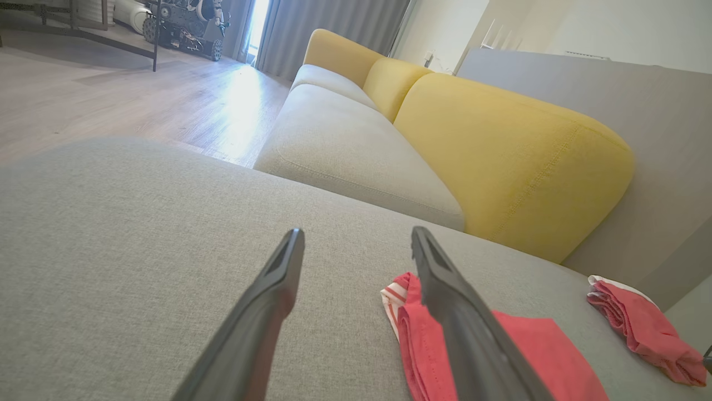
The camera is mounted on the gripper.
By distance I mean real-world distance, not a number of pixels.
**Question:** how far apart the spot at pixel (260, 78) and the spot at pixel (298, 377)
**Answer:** The distance is about 318.3 cm.

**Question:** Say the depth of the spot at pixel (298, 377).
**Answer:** Somewhere near 18.7 cm.

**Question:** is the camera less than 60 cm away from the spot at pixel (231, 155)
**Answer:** Nope.

